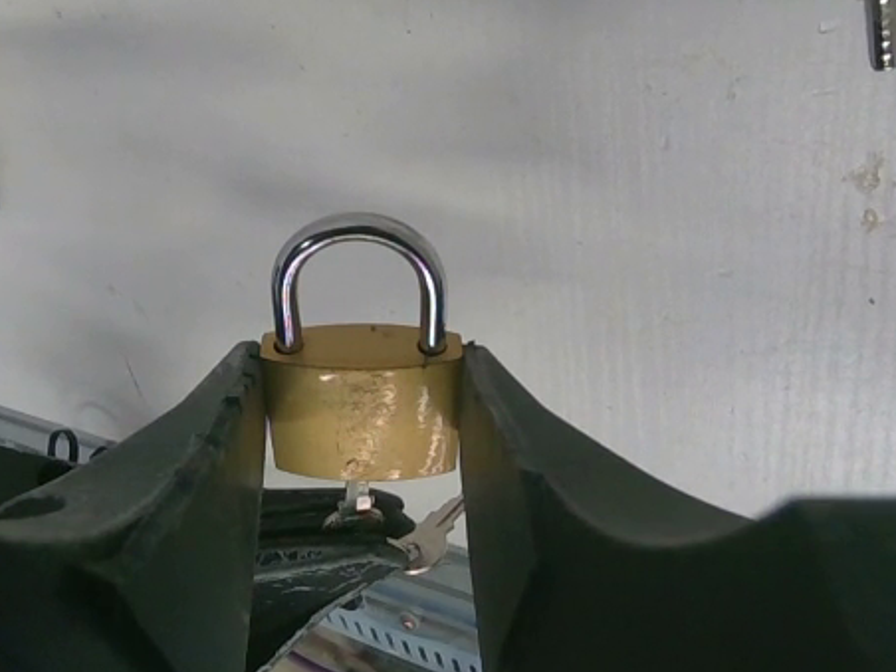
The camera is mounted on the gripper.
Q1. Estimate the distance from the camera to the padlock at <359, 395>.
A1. 137 mm

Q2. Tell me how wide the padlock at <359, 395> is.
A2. 37 mm

